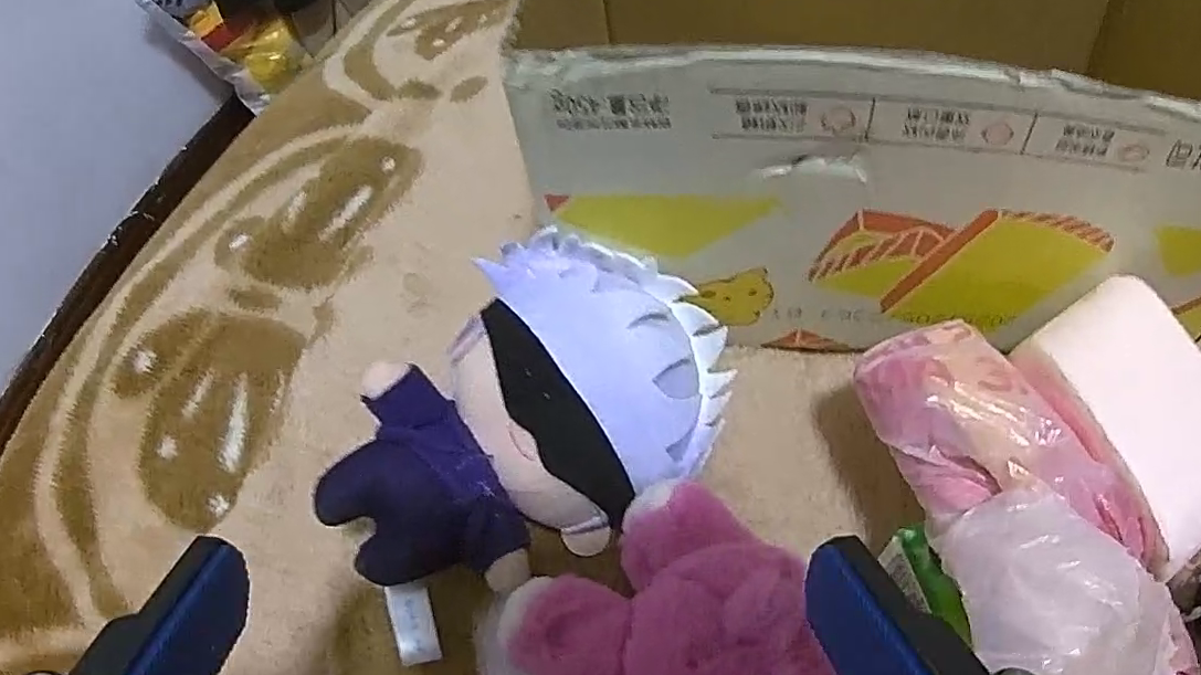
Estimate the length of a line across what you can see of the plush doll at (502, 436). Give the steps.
True size: about 11.6 cm
Edges: (356, 556), (688, 284)
Size in the image = sqrt((688 - 356)^2 + (556 - 284)^2) = 429 px
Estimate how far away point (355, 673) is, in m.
0.167
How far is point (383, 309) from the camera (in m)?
0.251
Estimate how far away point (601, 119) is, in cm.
14.4
